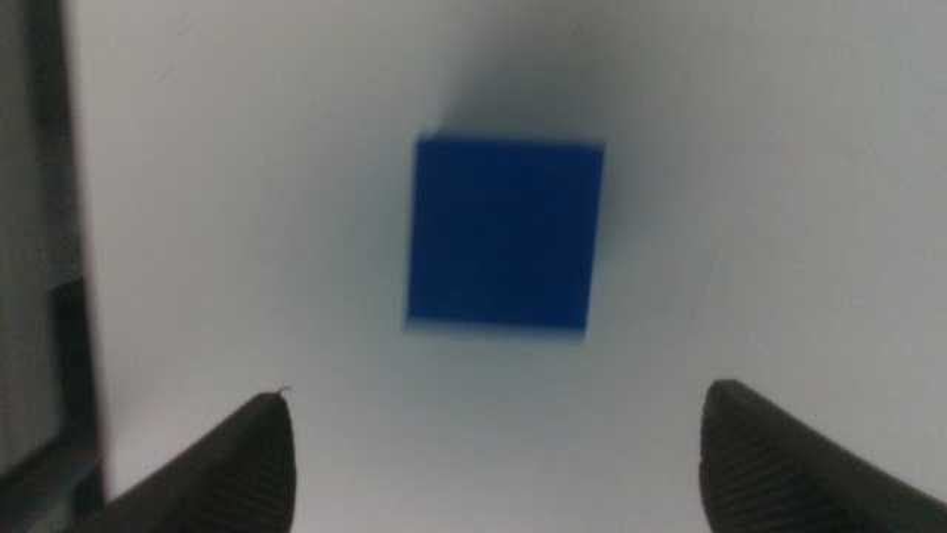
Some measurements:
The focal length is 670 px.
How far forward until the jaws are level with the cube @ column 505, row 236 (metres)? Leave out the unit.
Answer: 0.062
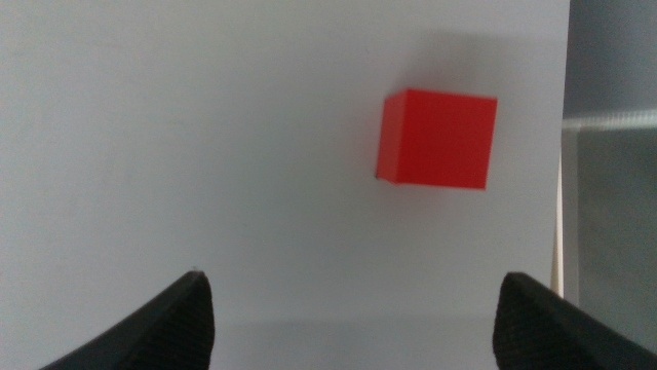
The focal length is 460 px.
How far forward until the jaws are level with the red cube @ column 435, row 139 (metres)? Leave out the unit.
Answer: 0.133
